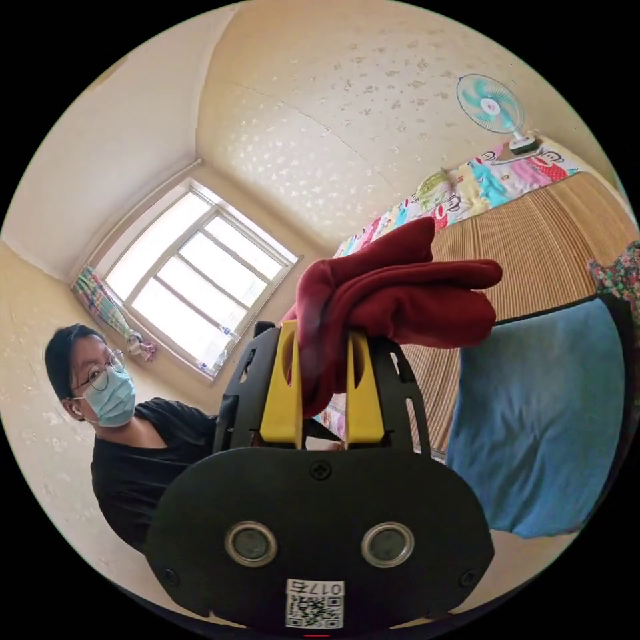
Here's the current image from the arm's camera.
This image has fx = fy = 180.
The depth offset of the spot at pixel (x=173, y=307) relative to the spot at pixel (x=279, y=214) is -1.1 ft.
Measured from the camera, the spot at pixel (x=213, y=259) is 7.1 ft away.
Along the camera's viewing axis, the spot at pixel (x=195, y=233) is 6.8 ft out.
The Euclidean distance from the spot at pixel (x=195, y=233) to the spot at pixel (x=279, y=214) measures 4.0 ft.
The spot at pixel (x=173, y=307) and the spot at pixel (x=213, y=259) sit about 2.7 ft from each other.
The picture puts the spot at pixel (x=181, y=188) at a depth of 6.0 ft.
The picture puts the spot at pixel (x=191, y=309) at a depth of 6.6 ft.
